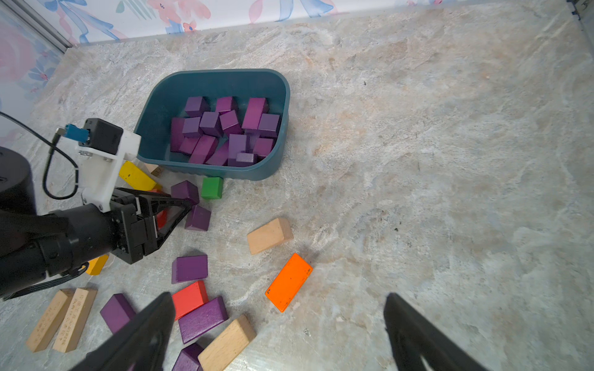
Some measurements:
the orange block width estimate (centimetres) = 3.1
